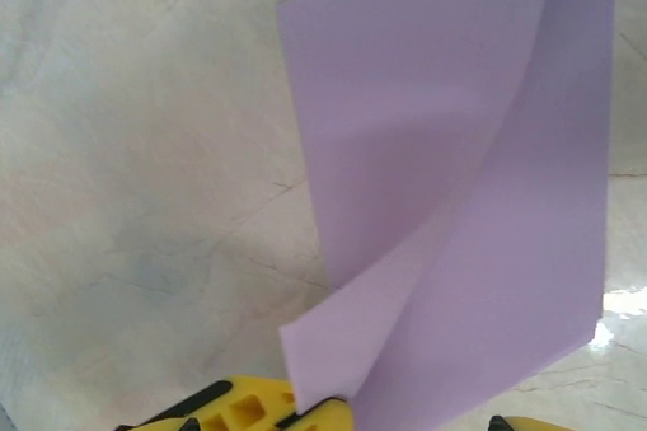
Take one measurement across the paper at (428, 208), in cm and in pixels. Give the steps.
Actual size ≈ 9.6 cm
Edges: (314, 208), (604, 208)
Size in pixels = 604 - 314 = 290 px
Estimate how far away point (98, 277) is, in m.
0.307
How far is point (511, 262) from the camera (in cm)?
15.4
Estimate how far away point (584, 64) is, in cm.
12.2
